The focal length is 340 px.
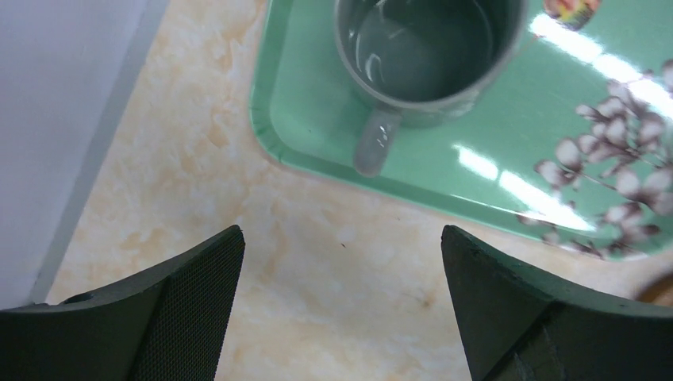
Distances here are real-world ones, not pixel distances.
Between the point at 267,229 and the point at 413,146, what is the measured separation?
0.138 m

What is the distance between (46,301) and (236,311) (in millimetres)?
218

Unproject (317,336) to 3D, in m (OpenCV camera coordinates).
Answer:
(-0.021, 0.125, 0.294)

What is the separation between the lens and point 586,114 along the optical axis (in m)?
0.227

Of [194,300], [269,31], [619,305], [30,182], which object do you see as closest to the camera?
[619,305]

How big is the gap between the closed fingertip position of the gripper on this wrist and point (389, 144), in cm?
6.3

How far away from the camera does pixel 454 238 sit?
0.132 meters

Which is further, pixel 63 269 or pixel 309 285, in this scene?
pixel 63 269

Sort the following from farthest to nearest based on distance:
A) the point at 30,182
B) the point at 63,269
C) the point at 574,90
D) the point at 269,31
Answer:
the point at 63,269, the point at 30,182, the point at 269,31, the point at 574,90

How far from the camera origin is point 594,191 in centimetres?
23.3

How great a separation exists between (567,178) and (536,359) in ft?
0.651

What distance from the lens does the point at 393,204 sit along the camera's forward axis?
0.265 metres

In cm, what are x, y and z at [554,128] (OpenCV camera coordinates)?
(14.5, -4.2, 23.2)

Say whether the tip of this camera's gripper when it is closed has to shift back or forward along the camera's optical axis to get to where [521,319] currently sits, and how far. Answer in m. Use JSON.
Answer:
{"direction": "back", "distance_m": 0.065}

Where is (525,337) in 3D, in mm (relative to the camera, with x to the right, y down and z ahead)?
(44, 36, 82)

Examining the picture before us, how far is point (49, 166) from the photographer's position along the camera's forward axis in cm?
29.3

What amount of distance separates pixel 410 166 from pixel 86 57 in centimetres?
26.7

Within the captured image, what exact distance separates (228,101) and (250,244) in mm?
120

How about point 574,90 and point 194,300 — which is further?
point 574,90

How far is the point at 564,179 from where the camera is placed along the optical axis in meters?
0.236

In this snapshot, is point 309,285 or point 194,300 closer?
point 194,300

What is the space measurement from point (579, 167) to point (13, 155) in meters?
0.417

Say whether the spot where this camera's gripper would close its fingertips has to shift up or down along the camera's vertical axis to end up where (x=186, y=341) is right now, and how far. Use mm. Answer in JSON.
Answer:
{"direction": "down", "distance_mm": 22}

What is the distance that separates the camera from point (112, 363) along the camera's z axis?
6.4 centimetres

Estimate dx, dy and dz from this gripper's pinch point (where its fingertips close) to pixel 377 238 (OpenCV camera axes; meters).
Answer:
(0.028, 0.019, 0.122)

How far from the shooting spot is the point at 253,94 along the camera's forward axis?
0.852ft

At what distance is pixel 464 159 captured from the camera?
24.7 cm
